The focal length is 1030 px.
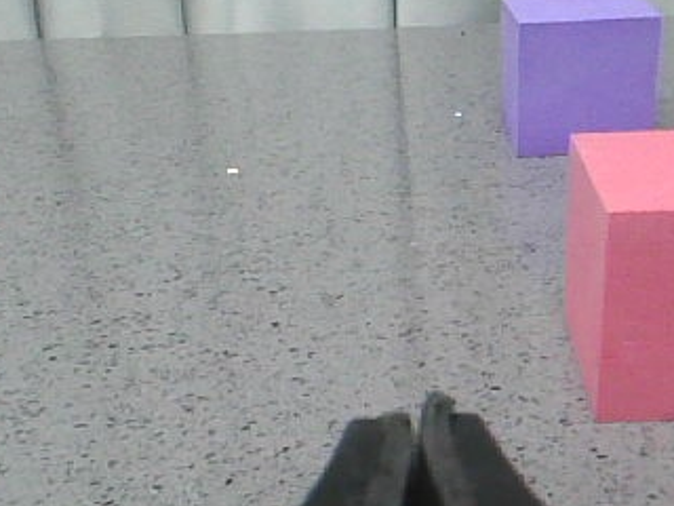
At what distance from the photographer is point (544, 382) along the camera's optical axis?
0.28m

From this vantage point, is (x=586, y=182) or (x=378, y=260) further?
(x=378, y=260)

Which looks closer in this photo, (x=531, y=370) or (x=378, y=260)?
(x=531, y=370)

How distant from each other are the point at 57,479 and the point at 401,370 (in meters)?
0.10

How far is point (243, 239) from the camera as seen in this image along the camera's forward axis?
0.39 meters

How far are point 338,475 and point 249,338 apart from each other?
0.22 metres

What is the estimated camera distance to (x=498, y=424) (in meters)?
0.28

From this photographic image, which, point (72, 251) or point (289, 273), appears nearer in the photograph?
point (289, 273)

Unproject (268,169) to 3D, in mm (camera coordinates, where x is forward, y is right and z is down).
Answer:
(459, -30, -37)

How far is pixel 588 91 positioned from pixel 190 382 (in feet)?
0.75

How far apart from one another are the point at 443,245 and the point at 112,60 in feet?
1.15

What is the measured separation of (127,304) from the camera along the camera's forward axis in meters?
0.35

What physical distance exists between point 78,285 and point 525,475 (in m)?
0.18

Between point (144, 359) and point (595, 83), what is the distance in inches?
9.12

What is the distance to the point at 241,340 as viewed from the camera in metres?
0.32

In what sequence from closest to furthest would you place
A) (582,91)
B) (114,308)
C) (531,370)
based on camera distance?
(531,370) < (114,308) < (582,91)

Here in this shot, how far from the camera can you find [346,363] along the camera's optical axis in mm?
302

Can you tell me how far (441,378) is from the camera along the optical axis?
29.1 centimetres

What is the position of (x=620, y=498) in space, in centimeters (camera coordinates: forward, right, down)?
(23.7, 6.6, 5.7)

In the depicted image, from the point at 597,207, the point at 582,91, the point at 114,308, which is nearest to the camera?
the point at 597,207

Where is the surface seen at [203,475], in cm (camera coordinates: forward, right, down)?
(25.9, -3.3, 5.5)

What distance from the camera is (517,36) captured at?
434mm

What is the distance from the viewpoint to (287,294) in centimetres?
34.7
